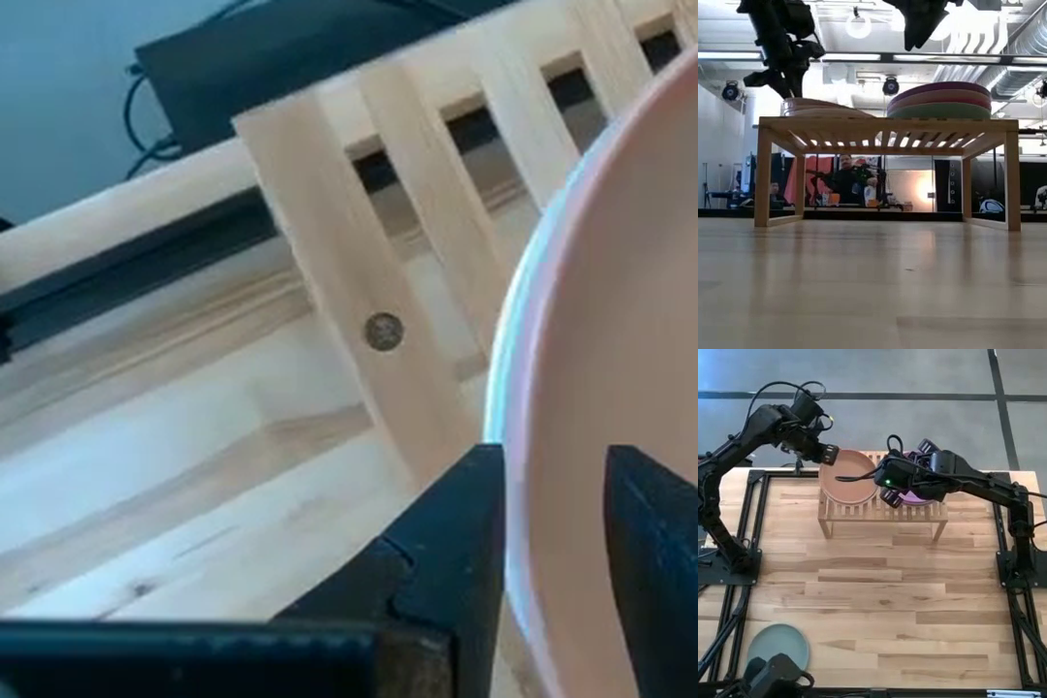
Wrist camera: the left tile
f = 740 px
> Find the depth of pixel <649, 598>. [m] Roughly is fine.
Maybe 0.08 m.
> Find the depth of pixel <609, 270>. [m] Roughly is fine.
Maybe 0.13 m.
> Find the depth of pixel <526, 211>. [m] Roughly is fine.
Maybe 0.17 m.
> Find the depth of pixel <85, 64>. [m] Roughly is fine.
Maybe 1.18 m.
